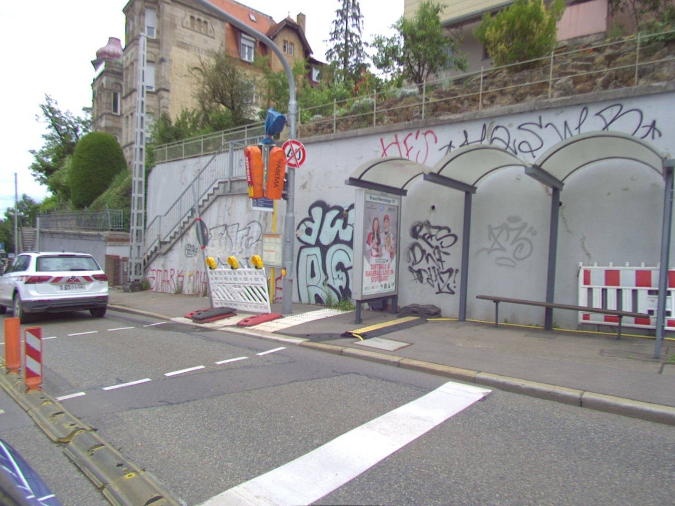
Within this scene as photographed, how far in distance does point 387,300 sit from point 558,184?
373 centimetres

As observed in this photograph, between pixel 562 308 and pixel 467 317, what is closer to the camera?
pixel 562 308

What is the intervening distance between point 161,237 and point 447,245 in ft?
36.6

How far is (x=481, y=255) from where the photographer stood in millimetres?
7941

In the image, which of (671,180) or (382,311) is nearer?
(671,180)

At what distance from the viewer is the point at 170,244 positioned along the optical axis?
15.3 m

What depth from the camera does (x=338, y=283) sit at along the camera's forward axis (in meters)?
10.1

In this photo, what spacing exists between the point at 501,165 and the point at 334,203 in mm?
4011

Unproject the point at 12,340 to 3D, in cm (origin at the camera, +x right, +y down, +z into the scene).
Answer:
(-598, 158, 788)

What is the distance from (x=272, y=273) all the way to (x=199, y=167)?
827cm

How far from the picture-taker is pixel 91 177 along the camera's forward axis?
22.8 m

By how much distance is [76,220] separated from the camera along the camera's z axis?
23801mm

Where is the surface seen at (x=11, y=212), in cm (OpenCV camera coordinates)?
(-3833, -461, 5030)

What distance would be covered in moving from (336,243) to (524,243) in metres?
4.33

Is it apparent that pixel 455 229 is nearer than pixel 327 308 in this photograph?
Yes

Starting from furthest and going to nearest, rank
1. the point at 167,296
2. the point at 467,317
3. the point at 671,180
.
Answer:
the point at 167,296, the point at 467,317, the point at 671,180

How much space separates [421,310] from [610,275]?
10.5 feet

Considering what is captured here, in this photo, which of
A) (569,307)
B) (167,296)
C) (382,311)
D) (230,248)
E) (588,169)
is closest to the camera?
(569,307)

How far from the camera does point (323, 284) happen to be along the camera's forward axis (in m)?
10.3

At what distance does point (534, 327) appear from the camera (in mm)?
7161

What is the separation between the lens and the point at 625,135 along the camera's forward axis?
5.04 meters

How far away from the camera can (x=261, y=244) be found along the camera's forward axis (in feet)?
37.0

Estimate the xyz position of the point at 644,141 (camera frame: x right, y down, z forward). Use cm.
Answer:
(360, -127, 487)
